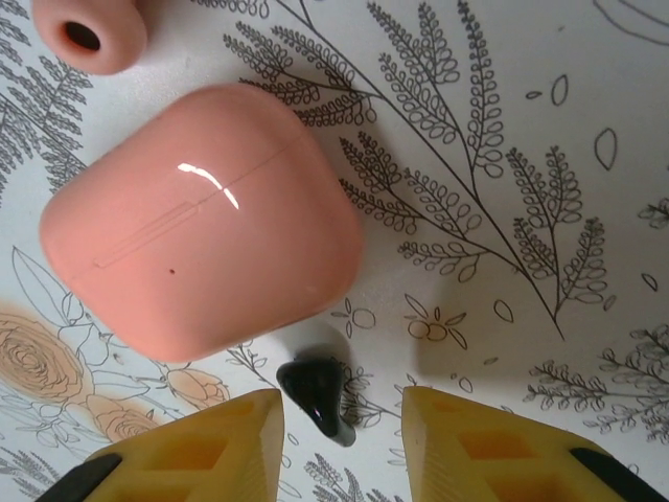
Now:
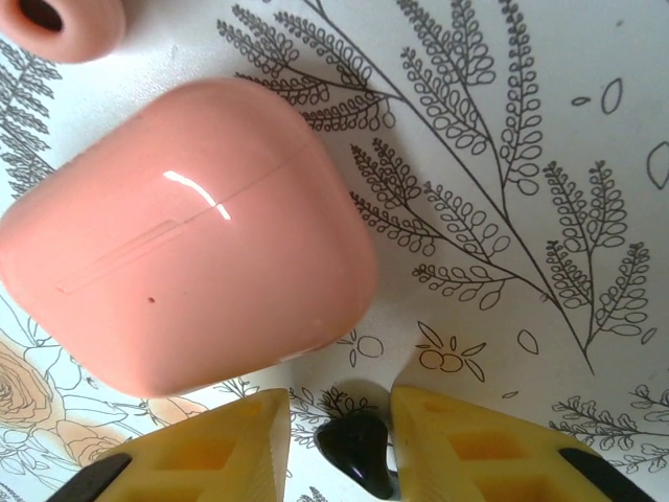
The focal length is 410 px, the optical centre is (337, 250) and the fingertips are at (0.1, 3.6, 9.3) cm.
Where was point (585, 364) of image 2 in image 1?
[556, 330]
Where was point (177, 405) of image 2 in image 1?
[193, 377]
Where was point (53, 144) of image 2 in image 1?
[85, 144]
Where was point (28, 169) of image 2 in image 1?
[64, 166]
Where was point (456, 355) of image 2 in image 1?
[440, 324]
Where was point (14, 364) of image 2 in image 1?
[49, 342]
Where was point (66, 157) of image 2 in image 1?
[96, 155]
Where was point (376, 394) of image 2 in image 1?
[371, 363]
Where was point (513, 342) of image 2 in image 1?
[490, 311]
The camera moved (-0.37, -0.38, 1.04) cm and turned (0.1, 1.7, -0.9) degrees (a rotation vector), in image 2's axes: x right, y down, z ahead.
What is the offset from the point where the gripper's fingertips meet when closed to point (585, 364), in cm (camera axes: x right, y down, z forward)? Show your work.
Match in image 1: (556, 330)
Lens distortion: small
Without the rotation = (556, 330) rotated by (-0.1, -1.7, 0.9) degrees = (539, 333)
Disparity in x = 539 - 585 = -46 px
Pixels from centre = 539 - 337 = 202 px
Depth = (focal length × move right - pixels from centre × move ahead) / disparity = (410 × (-0.37) - 202 × 1.04) / (-46) = (-151.7 - 210.08) / (-46) = -361.78 / (-46) = 7.9 cm
Right of the camera = (x - centre x) × depth / focal length = (585 - 337) × 7.9 / 410 = 4.8 cm
Down from the camera = (y - centre y) × depth / focal length = (364 - 250) × 7.9 / 410 = 2.2 cm
Offset = (right, down, depth) - fingertips = (4.8, 2.2, 7.9) - (0.1, 3.6, 9.3) = (4.7, -1.4, -1.4) cm
Between the fingers? maybe
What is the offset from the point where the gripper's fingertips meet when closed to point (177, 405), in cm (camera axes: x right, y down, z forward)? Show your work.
Match in image 1: (193, 377)
Lens distortion: small
Without the rotation = (193, 377) rotated by (-0.1, -1.7, 0.9) degrees = (177, 377)
Disparity in y = 377 - 405 = -28 px
Pixels from centre = 377 - 250 = 127 px
Depth = (focal length × move down - pixels from centre × move ahead) / disparity = (410 × (-0.38) - 127 × 1.04) / (-28) = (-155.8 - 132.08) / (-28) = -287.88 / (-28) = 10.3 cm
Right of the camera = (x - centre x) × depth / focal length = (177 - 337) × 10.3 / 410 = -4.0 cm
Down from the camera = (y - centre y) × depth / focal length = (405 - 250) × 10.3 / 410 = 3.9 cm
Offset = (right, down, depth) - fingertips = (-4.0, 3.9, 10.3) - (0.1, 3.6, 9.3) = (-4.1, 0.3, 1.0) cm
Between the fingers? maybe
